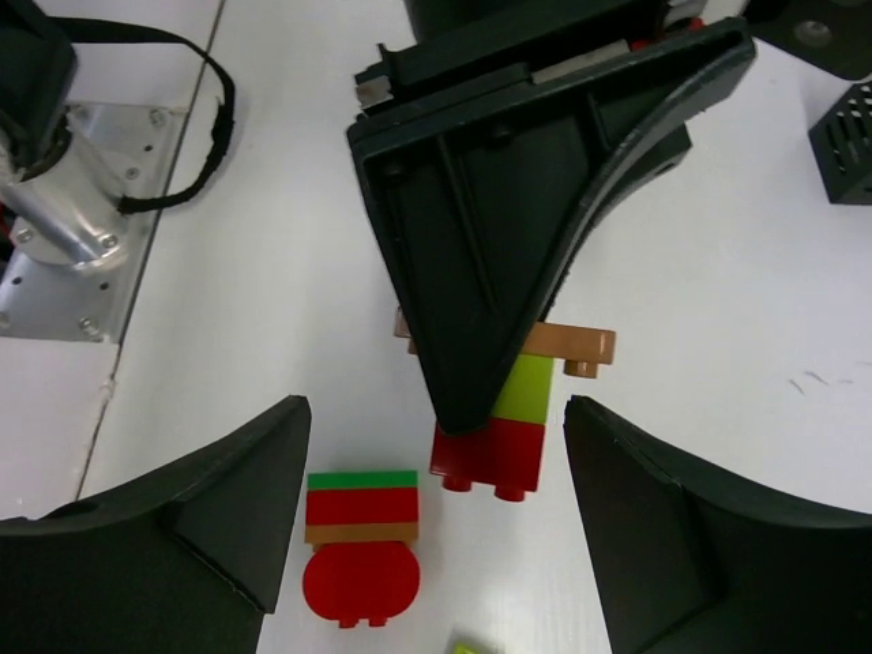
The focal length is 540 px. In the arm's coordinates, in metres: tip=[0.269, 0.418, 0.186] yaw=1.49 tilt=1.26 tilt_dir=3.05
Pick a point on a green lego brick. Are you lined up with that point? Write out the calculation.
Green lego brick: pixel (522, 402)
Going straight down, the gripper lands at: (435, 411)
Error right in the picture ≈ 0.025 m
Error up in the picture ≈ 0.002 m
Picture right, in the arm's axes = (cos(yaw), sin(yaw)) = (cos(1.49), sin(1.49)) = (0.081, 0.997)
Picture up, in the arm's axes = (-sin(yaw), cos(yaw)) = (-0.997, 0.081)
Move = error right × picture right + error up × picture up = 0.025 × (0.081, 0.997) + 0.002 × (-0.997, 0.081) = (0.000, 0.025) m
New position = tip + move = (0.269, 0.418) + (0.000, 0.025) = (0.269, 0.443) m
Length of the move = √(0.000² + 0.025²) = 0.025 m
Lined up (within 0.02 m)? 0.025 ≥ 0.02, so no
